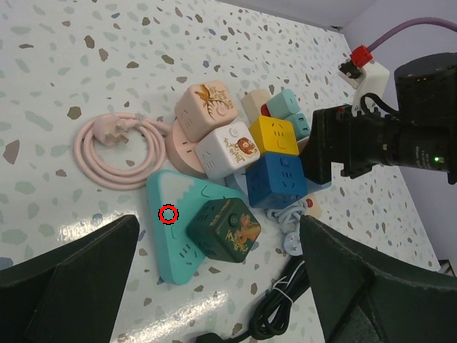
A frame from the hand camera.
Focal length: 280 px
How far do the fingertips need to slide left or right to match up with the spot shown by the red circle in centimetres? 6.5 left
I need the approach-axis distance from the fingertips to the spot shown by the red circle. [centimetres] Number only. 9.7
